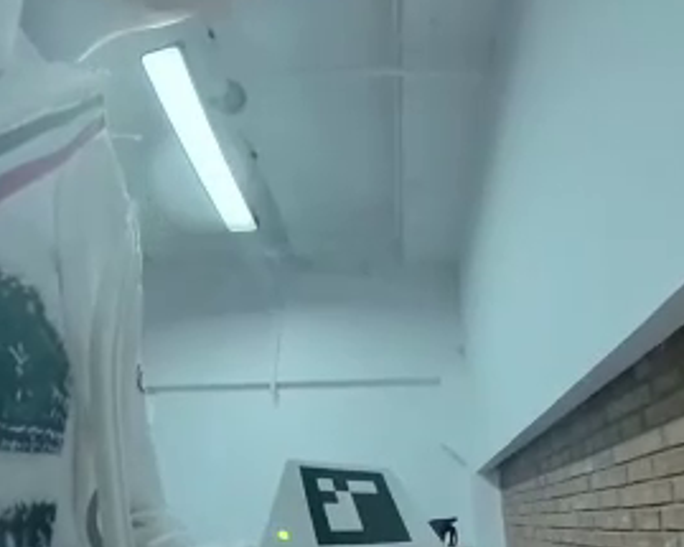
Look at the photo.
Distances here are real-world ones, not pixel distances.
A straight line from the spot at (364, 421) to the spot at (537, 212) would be 1.83 m long.
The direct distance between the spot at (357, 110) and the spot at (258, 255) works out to 1.40 m.
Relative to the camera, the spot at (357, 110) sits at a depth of 2.00 m.
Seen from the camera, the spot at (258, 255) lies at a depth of 3.03 m.
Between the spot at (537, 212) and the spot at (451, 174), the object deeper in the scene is the spot at (451, 174).
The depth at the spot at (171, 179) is 2.43 m.
